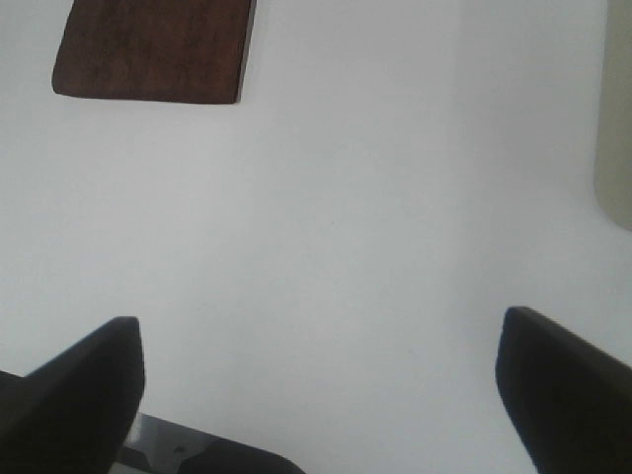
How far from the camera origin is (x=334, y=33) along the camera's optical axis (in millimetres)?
363

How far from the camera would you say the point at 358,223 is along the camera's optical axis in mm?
344

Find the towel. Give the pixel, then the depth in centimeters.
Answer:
(152,49), 40.1 centimeters

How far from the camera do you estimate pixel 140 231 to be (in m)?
0.399

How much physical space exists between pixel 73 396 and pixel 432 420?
0.905 feet

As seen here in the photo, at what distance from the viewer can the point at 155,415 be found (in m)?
0.382

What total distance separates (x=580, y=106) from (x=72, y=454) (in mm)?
322

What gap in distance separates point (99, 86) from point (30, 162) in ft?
0.316

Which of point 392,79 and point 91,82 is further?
point 91,82

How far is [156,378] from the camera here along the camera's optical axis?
38.4cm

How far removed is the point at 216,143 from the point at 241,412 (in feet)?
0.662

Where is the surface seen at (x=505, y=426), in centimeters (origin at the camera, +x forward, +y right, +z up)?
(30.5, 11.6, -12.6)

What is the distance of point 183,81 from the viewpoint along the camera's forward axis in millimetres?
390

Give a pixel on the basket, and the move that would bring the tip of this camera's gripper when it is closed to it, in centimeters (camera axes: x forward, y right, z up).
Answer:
(614, 128), offset (18.1, 18.0, 8.6)

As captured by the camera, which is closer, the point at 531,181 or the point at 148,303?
the point at 531,181

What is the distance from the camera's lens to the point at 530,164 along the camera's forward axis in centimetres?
31.4

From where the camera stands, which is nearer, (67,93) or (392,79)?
(392,79)

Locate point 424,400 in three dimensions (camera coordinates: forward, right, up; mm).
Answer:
(321, 70, -117)

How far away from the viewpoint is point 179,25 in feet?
1.297
